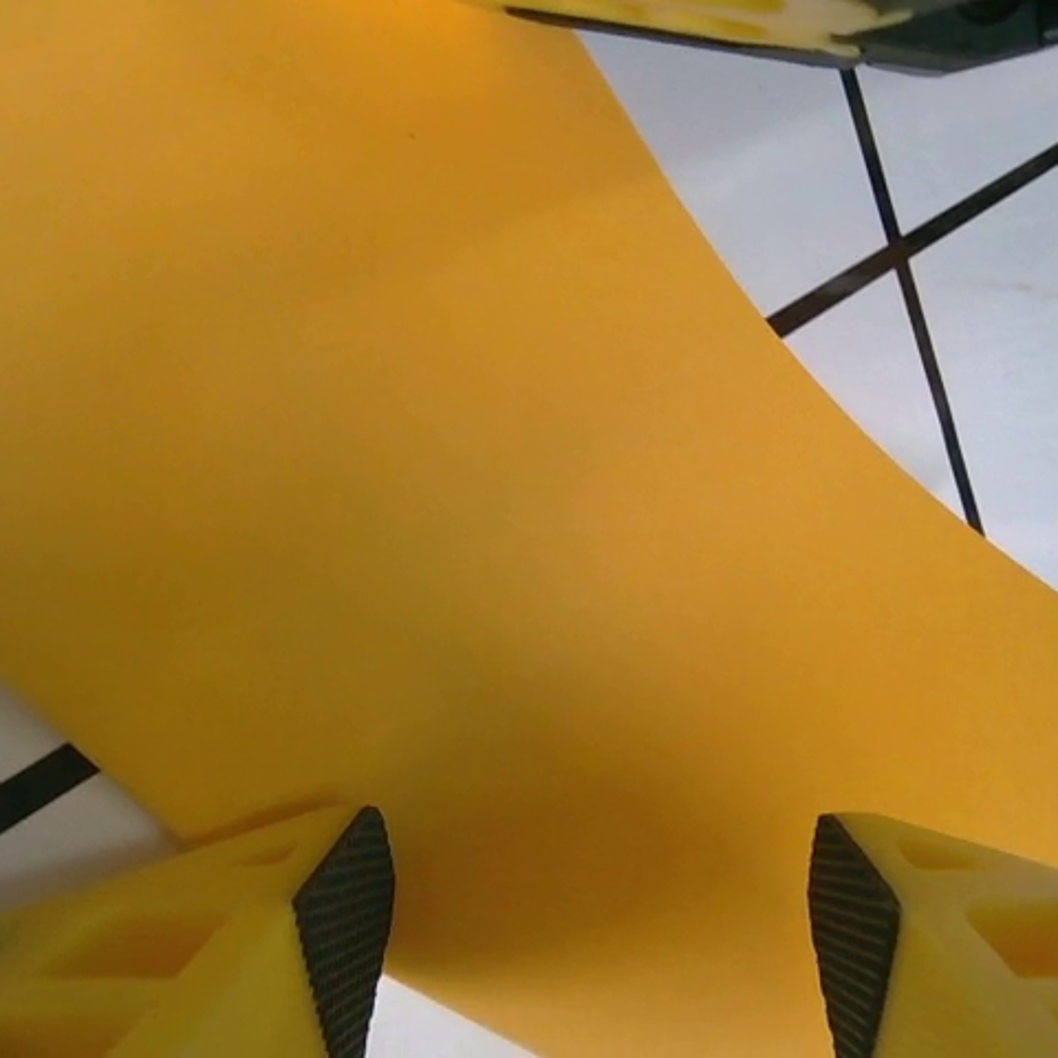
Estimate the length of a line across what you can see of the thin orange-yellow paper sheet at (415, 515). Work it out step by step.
Actual size ~ 9.3 cm
Edges: (130, 788), (703, 242)
Size in the image = sqrt((703 - 130)**2 + (788 - 242)**2) = 791 px
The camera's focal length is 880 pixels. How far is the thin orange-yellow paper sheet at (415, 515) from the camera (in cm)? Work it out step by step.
Depth = focal length * actual size / size in the image = 880 * 9.3 / 791 = 10.3 cm
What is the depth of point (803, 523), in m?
0.131
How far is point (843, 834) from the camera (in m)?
0.083
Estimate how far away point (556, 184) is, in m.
0.104
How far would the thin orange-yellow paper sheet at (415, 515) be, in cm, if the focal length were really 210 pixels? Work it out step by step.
Depth = focal length * actual size / size in the image = 210 * 9.3 / 791 = 2.5 cm
